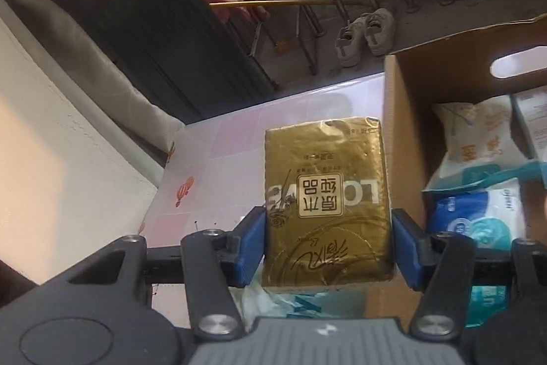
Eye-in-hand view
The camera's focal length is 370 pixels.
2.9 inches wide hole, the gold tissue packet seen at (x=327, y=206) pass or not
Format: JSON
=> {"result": true}
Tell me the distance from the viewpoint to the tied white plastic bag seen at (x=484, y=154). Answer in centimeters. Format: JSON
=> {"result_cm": 36.8}
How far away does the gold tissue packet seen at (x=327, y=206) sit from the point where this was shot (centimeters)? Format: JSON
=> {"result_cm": 12.0}
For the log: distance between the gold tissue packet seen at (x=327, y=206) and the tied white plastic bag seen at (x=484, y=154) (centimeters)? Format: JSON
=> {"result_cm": 29.9}
